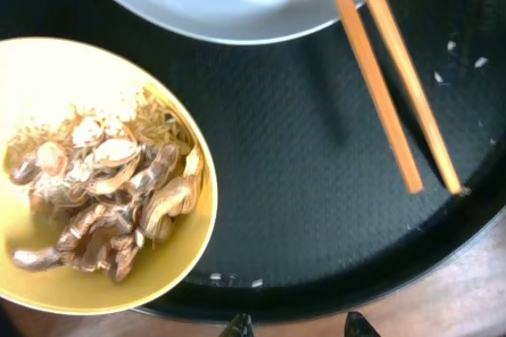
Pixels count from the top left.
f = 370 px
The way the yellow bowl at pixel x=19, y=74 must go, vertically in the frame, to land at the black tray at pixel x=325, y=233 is down.
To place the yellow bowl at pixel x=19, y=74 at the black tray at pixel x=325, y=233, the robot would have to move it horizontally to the right in the image.
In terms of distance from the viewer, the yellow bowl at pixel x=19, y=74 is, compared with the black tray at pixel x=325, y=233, closer.
